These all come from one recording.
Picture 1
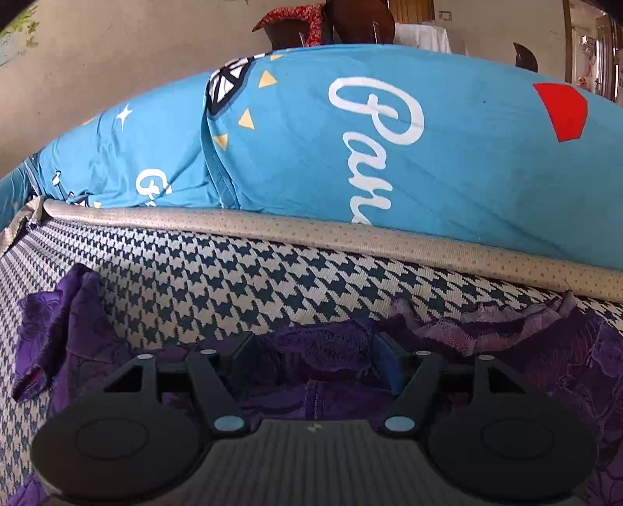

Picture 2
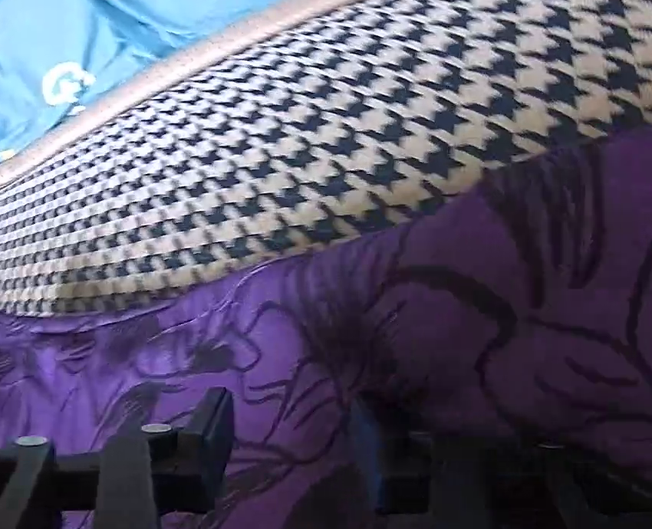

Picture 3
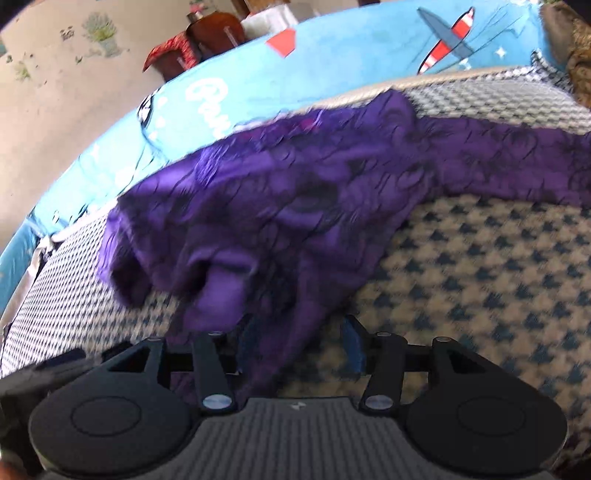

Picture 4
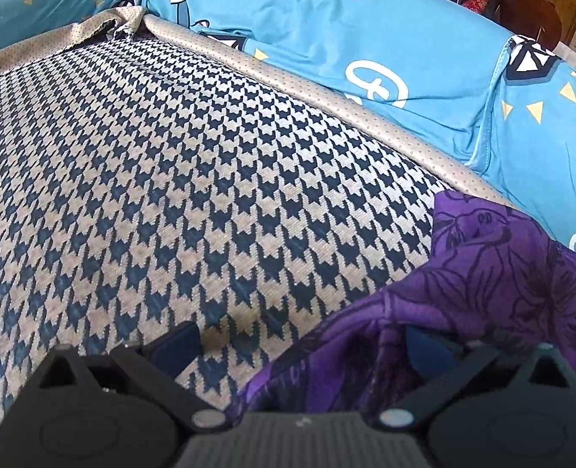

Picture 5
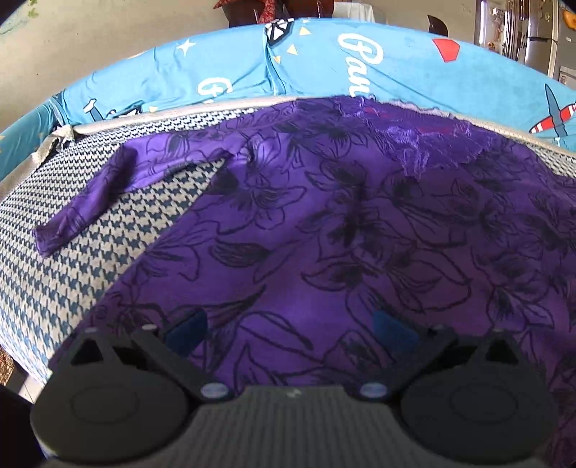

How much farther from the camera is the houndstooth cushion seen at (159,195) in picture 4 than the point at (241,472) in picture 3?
0.172m
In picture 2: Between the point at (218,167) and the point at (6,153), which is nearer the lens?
the point at (218,167)
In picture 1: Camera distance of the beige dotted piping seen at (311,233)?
roughly 0.251m
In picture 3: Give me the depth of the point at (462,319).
roughly 0.142m
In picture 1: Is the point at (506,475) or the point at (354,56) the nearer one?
the point at (506,475)
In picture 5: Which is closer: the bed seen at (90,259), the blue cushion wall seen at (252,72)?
the bed
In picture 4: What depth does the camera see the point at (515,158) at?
roughly 0.240m
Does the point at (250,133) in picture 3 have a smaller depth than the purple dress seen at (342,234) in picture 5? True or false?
false
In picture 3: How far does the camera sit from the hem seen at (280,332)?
roughly 0.171m
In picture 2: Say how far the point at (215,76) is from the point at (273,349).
roughly 0.261m
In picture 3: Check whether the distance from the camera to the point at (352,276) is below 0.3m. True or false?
true
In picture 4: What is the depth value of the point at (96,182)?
roughly 0.210m
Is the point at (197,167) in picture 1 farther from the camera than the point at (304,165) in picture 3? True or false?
true
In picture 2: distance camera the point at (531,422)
roughly 0.094m
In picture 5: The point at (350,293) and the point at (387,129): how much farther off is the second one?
roughly 0.124m
